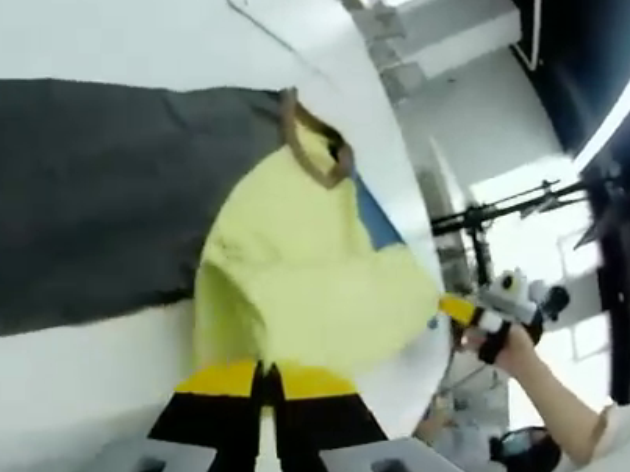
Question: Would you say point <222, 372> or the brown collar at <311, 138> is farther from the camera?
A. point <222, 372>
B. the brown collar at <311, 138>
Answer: B.

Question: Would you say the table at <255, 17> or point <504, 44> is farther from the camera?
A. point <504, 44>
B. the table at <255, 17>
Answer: A.

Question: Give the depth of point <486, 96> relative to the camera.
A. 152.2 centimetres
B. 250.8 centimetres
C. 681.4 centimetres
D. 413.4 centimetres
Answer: D.

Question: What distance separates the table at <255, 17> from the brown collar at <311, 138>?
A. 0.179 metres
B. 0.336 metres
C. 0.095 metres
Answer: A.

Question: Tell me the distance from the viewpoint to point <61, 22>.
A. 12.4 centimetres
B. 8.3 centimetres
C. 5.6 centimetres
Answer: A.

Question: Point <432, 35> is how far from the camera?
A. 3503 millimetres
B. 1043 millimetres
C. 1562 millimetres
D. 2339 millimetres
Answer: A.

